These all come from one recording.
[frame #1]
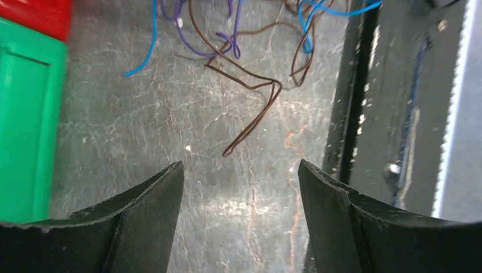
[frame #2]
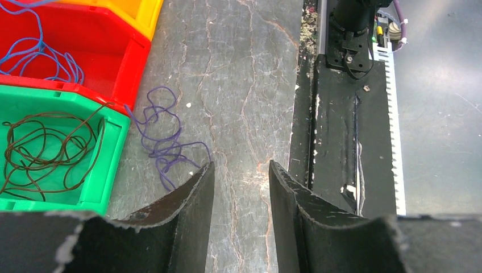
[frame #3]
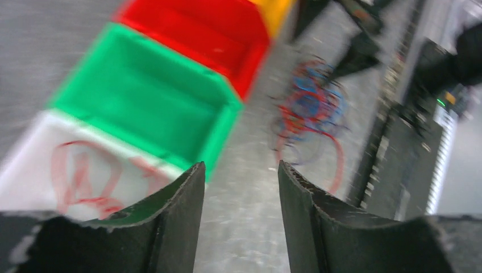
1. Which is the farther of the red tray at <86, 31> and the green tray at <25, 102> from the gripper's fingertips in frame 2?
The red tray.
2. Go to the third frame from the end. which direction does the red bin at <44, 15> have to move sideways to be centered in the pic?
Right.
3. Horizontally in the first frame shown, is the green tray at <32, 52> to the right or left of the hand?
Left.
